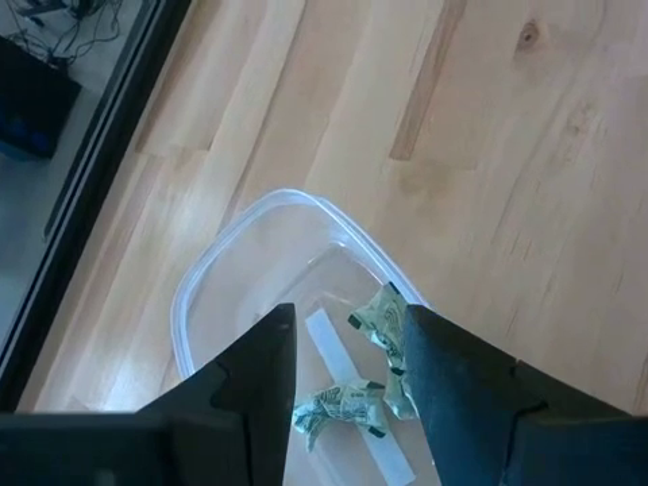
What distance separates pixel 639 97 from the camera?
0.17m

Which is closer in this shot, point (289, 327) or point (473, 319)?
point (289, 327)

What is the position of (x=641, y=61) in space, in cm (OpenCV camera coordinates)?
(12.1, -6.9, 16.9)

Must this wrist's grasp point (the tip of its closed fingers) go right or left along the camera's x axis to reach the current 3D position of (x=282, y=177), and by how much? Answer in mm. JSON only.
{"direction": "left", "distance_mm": 30}

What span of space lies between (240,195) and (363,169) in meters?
0.08

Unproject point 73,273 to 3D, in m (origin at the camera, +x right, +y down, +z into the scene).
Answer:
(-0.189, 0.023, 0.323)

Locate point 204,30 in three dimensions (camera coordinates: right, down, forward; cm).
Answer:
(-9.0, -16.0, 32.5)

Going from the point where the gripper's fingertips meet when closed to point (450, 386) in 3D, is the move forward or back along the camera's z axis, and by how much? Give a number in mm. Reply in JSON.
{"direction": "back", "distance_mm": 31}

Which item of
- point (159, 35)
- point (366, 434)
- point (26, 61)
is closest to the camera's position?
point (366, 434)

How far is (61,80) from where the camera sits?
6.793ft

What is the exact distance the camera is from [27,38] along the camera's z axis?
2392mm

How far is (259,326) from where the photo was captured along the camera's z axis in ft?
0.30

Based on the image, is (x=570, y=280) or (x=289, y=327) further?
(x=570, y=280)

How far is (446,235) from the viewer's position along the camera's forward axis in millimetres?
187

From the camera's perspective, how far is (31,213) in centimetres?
204.6

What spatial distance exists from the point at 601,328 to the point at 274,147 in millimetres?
181

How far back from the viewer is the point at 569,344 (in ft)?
0.50

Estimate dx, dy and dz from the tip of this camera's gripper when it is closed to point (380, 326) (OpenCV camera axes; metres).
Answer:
(0.014, 0.011, 0.055)

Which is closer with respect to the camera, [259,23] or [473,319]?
[473,319]

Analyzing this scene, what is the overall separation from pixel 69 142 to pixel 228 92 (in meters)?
2.13

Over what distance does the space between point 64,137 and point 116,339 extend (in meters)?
2.21

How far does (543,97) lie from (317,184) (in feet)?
0.36

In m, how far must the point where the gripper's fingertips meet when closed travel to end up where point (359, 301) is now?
0.09

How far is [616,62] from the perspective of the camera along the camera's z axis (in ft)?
0.57

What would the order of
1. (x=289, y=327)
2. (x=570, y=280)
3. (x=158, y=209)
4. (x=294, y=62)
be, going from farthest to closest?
(x=158, y=209), (x=294, y=62), (x=570, y=280), (x=289, y=327)

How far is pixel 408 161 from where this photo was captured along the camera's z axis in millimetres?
206

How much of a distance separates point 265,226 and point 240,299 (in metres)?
0.04
